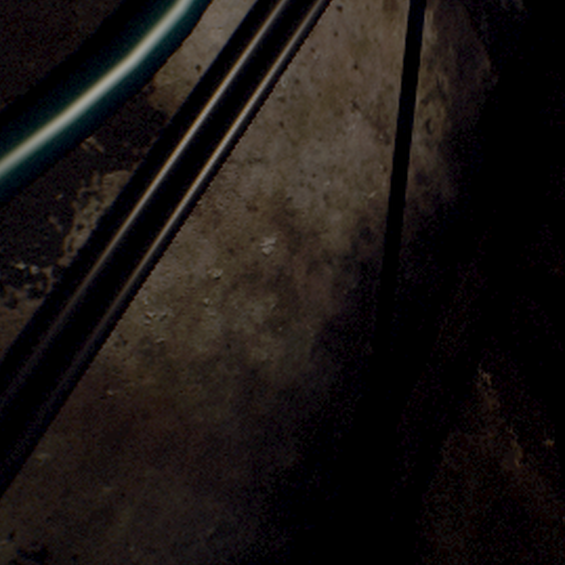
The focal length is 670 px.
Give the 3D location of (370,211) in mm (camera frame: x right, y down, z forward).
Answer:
(337, -270, 2461)

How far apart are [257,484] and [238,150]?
1.11 meters

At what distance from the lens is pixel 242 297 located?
7.02ft

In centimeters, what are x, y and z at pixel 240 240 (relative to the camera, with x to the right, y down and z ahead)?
(-11, -13, 209)

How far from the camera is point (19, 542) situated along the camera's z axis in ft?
6.04

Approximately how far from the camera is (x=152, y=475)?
2062 mm

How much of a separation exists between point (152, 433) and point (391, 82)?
142 cm

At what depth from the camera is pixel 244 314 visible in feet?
7.09

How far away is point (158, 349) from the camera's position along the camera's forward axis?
6.50 ft

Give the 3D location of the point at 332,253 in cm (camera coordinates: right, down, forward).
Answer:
(19, -11, 237)

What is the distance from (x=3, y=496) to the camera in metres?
1.78

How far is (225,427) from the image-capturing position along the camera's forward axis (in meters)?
2.21

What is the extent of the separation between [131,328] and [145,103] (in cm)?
59

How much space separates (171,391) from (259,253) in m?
0.48

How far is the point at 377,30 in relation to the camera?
2289 mm

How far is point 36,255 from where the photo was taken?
169cm

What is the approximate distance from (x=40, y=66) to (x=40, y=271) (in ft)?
1.54

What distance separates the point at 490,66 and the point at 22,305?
2.12 m
